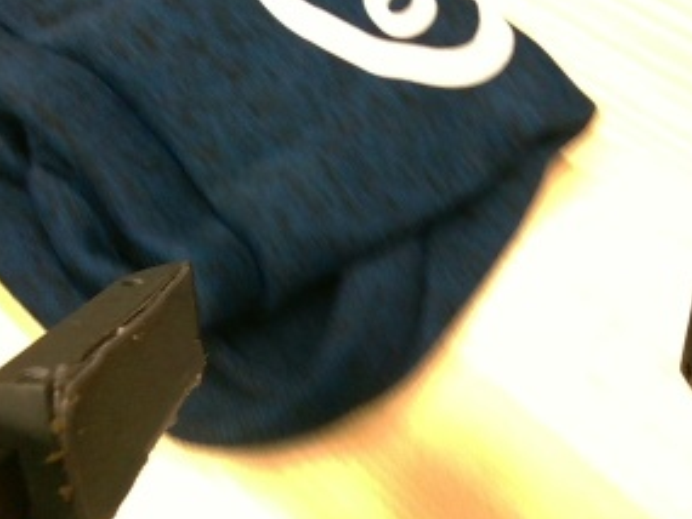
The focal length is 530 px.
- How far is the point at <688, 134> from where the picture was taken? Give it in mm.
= 184
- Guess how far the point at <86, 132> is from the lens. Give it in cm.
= 16.7
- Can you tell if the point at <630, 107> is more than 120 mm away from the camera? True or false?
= true
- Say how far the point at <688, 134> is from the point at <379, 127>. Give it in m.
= 0.117
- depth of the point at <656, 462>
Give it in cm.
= 14.1
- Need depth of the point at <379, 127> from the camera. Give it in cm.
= 17.3
